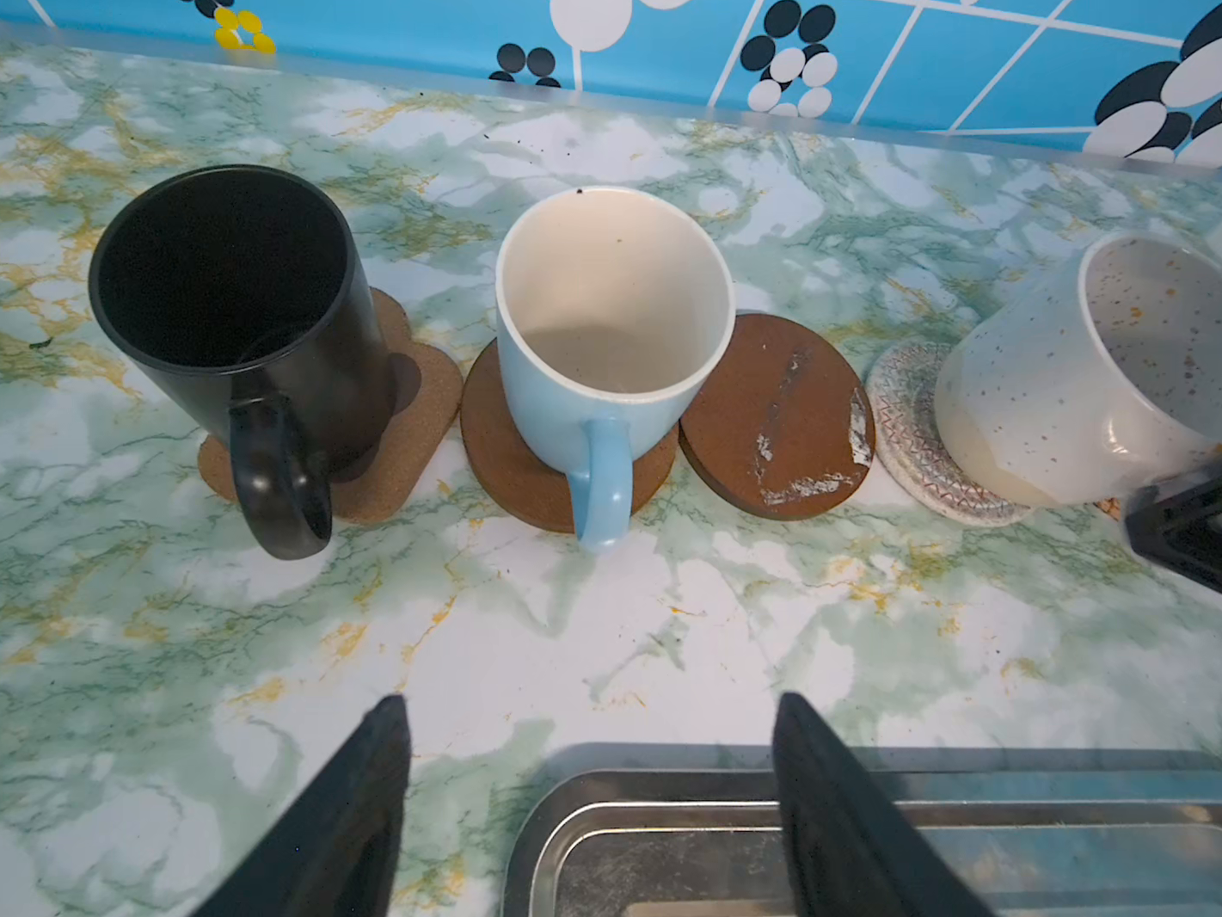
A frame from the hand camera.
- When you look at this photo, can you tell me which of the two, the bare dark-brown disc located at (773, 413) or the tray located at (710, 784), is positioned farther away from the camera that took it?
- the bare dark-brown disc
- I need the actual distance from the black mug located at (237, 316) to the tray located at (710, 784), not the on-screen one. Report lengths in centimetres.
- about 27.0 centimetres
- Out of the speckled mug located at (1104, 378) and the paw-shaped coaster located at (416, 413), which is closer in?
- the speckled mug
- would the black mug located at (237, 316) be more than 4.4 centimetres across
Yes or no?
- yes
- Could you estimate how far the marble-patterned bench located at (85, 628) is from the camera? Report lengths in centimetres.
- about 23.1 centimetres
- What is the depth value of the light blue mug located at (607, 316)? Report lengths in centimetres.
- about 25.8 centimetres
